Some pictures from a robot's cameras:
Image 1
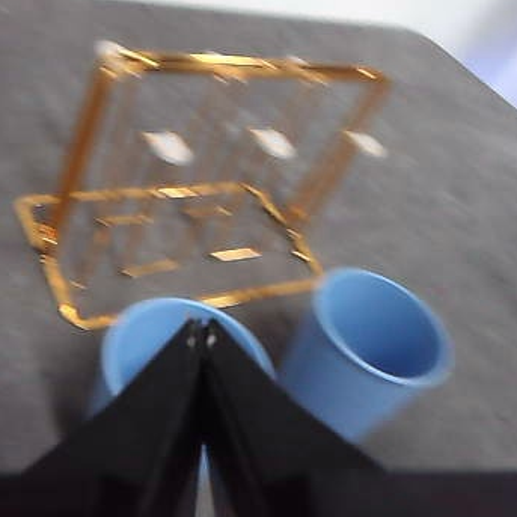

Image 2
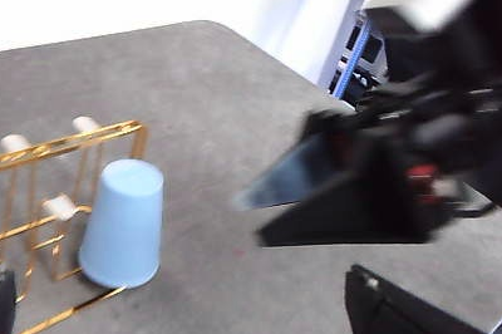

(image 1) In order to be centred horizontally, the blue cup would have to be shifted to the left.
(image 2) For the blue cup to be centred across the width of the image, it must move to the right.
